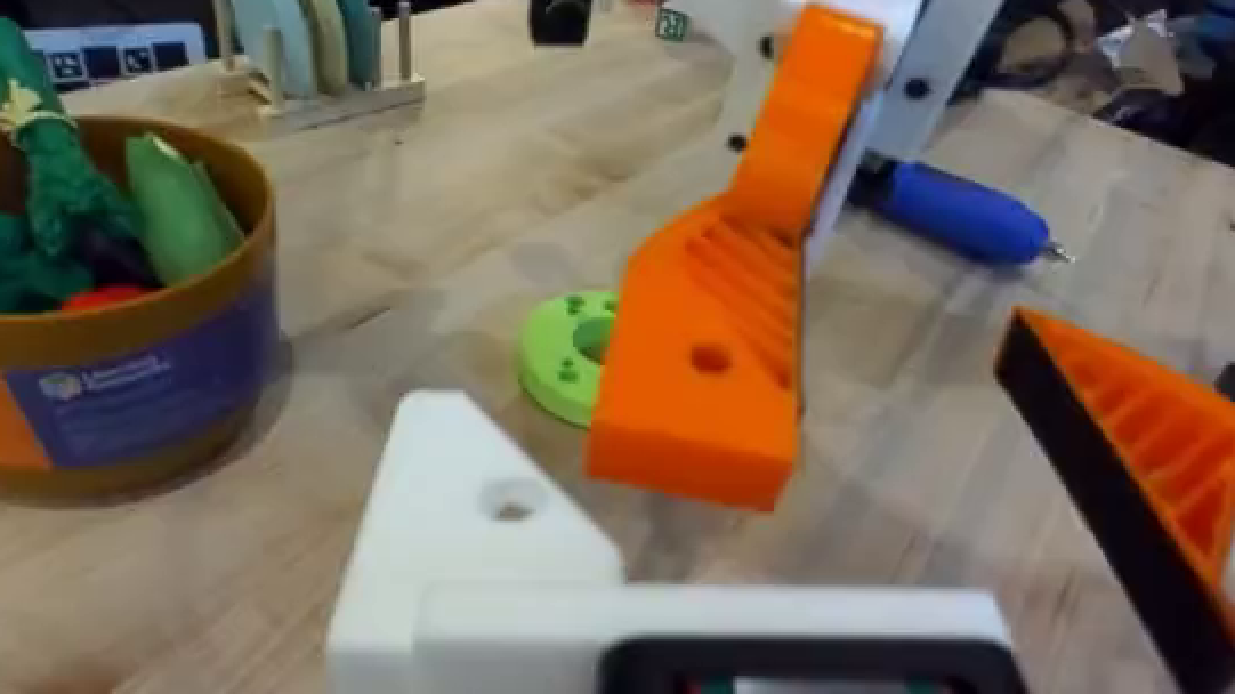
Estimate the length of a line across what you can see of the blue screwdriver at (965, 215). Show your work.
Physical size ≈ 4.5 cm
Opposite edges: (953, 249), (977, 185)
Apparent size = √((977 − 953)² + (249 − 185)²) = 68 px
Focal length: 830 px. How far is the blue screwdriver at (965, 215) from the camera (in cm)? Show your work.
Distance from the camera = focal length × physical size / apparent size = 830 × 4.5 / 68 = 54.9 cm
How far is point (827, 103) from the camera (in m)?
0.174
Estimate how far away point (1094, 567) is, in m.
0.371
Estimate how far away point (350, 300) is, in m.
0.434
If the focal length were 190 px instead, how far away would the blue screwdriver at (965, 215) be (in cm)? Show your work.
Distance from the camera = focal length × physical size / apparent size = 190 × 4.5 / 68 = 12.6 cm
